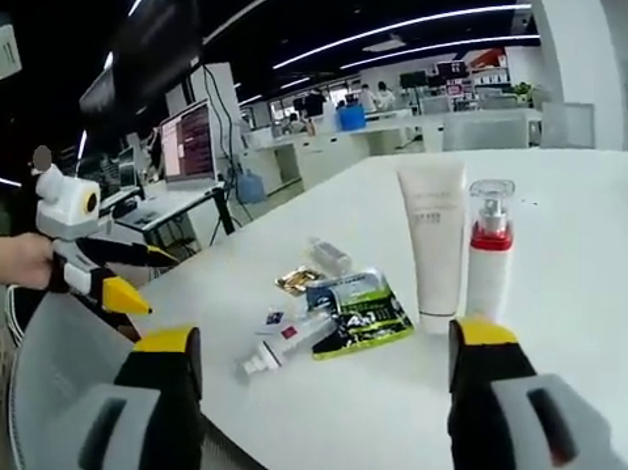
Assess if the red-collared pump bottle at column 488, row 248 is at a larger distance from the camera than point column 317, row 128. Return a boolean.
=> False
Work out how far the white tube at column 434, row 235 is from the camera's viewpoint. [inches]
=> Somewhere near 9 in.
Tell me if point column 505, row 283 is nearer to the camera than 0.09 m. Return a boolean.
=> False
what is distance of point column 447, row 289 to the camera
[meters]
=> The camera is 0.24 m from point column 447, row 289.
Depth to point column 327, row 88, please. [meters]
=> The camera is 5.14 m from point column 327, row 88.
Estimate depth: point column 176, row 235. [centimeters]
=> It's 216 cm away.
